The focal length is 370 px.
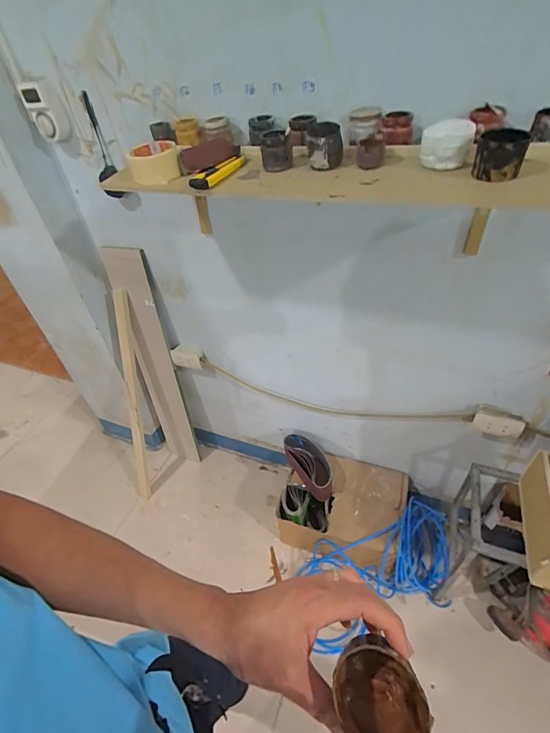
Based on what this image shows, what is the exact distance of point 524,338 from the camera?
883 mm

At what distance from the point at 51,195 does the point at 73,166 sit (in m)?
0.130

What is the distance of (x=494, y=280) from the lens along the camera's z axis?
2.666 feet

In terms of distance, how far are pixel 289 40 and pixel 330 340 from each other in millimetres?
696

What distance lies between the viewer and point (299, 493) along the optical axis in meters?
1.362

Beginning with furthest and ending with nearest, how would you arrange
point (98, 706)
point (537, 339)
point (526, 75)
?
point (537, 339)
point (526, 75)
point (98, 706)

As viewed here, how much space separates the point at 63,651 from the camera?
10.83 inches

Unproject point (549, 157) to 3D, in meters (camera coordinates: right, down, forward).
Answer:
(0.413, -0.315, 0.551)

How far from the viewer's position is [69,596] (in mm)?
322

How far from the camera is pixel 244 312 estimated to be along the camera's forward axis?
117.1 cm

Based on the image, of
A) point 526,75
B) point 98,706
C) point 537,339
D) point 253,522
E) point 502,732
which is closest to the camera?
point 98,706

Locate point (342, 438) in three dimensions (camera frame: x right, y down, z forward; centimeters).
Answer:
(25.1, 27.0, 136.8)

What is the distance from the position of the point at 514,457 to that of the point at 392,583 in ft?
1.930

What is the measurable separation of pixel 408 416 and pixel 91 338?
1187mm

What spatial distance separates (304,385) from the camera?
4.153 ft

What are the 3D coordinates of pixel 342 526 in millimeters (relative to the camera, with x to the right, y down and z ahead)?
(229, 548, 1249)

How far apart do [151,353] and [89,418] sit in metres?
0.818

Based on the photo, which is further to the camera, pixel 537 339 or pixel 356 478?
pixel 356 478

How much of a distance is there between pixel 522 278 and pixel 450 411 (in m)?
0.449

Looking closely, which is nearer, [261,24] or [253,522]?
[261,24]

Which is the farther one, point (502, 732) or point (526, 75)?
point (502, 732)

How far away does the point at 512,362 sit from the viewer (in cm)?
93.2

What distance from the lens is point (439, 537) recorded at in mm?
1369
